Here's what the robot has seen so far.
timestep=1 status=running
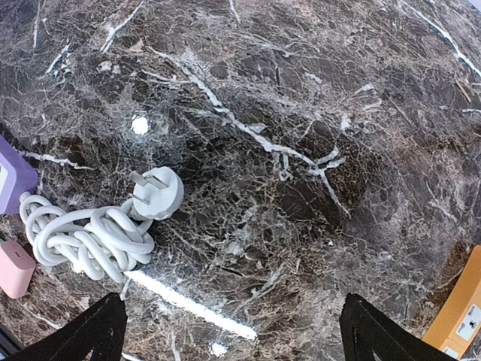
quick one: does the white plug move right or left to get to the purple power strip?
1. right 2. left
2.
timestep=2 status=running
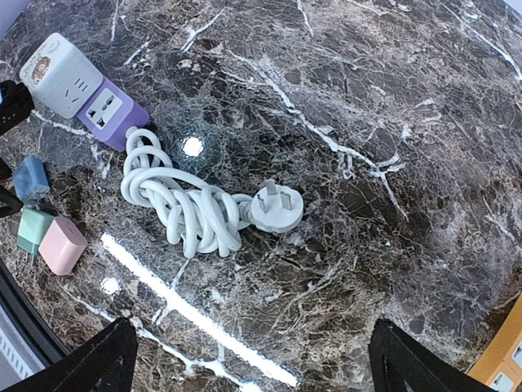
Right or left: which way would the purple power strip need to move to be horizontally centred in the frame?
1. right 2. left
1.
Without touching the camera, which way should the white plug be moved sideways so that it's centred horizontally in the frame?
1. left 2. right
2.
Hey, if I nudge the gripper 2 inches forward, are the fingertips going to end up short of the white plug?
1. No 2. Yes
2.
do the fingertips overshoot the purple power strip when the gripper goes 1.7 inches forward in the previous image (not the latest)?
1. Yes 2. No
2.
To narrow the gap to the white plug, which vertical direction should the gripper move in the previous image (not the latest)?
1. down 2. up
2.
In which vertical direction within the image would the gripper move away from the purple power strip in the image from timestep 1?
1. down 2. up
1.
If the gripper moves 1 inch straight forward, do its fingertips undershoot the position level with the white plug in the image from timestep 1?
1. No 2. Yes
2.
